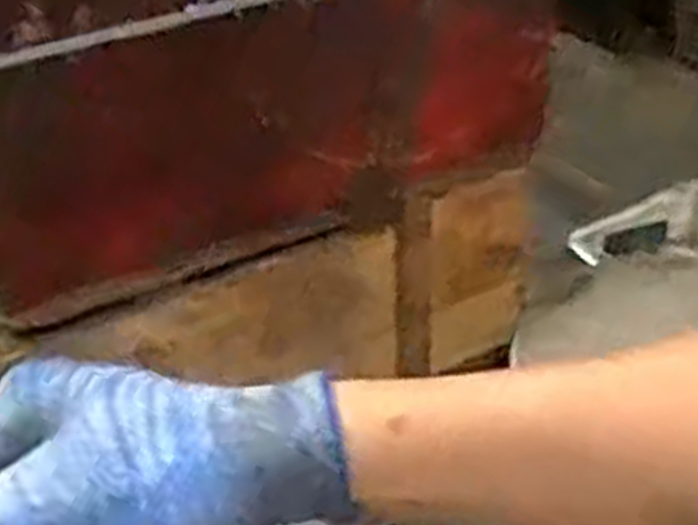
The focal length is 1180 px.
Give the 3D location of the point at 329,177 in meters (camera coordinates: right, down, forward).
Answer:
(-0.012, -0.049, 0.682)

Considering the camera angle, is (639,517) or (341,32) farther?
(341,32)

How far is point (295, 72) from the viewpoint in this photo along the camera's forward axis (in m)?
0.625

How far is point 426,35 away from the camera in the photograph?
64.4 centimetres

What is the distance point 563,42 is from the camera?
259.1cm

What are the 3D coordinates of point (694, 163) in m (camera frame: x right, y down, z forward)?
(0.804, -0.230, 2.758)

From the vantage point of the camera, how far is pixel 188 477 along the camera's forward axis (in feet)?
1.130

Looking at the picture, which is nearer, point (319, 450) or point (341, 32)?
point (319, 450)

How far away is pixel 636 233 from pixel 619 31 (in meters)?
1.764

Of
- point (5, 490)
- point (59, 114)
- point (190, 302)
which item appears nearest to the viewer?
point (5, 490)

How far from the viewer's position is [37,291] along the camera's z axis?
627 mm

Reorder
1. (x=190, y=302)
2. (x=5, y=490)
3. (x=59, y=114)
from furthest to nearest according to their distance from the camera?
(x=190, y=302) > (x=59, y=114) > (x=5, y=490)

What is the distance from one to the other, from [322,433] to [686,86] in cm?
244.9

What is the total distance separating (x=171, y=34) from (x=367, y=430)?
29.6 centimetres

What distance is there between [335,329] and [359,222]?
0.251 feet

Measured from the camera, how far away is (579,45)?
2.604 metres

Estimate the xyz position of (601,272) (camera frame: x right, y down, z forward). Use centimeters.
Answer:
(14.6, 0.6, 68.5)

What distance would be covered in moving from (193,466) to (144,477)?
15mm

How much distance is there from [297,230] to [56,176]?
153 mm

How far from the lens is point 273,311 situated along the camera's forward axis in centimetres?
70.9

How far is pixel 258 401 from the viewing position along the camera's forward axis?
361mm

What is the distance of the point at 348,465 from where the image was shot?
353 mm

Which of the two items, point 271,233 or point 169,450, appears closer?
point 169,450
